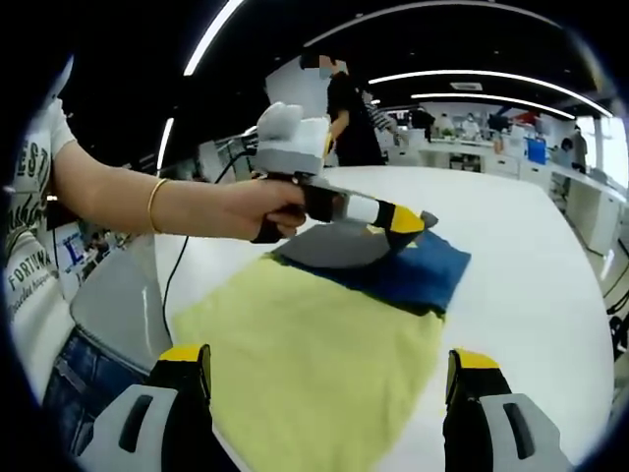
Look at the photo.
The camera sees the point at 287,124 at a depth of 158 millimetres.
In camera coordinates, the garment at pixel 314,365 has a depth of 192 millimetres.
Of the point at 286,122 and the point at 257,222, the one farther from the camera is the point at 257,222.
